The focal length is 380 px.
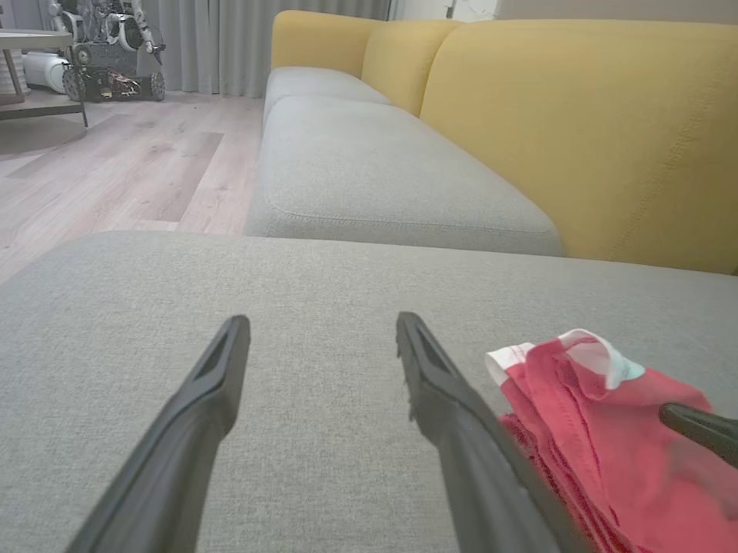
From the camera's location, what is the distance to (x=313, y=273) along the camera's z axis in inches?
14.47

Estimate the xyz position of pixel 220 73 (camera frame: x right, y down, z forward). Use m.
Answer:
(-1.296, -1.786, 3.189)

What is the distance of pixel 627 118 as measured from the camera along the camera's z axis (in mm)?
663

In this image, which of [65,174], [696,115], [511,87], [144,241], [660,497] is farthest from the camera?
[65,174]

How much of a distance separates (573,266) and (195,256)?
440mm

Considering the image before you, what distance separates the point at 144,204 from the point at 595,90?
130.2 centimetres

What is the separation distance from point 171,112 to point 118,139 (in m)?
0.777

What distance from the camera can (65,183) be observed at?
129.0cm

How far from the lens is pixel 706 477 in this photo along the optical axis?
180mm

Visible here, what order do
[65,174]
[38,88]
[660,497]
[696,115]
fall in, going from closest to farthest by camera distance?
1. [660,497]
2. [696,115]
3. [65,174]
4. [38,88]

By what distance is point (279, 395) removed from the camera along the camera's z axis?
0.235 meters

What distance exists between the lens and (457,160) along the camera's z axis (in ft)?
2.915

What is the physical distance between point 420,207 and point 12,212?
50.73 inches

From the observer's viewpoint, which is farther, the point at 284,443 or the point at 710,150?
the point at 710,150

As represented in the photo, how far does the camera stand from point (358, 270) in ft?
1.272

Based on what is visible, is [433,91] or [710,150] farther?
[433,91]

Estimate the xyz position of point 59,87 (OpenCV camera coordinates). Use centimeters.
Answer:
(-219.8, -136.3, 241.0)

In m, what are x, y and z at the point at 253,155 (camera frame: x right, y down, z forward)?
(-0.596, -0.626, 1.901)

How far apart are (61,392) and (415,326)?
0.795ft

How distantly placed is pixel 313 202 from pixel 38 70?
3.254 metres

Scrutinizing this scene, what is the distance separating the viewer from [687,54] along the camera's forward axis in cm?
60.0

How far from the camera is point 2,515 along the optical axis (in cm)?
15.0

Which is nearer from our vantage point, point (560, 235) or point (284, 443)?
point (284, 443)
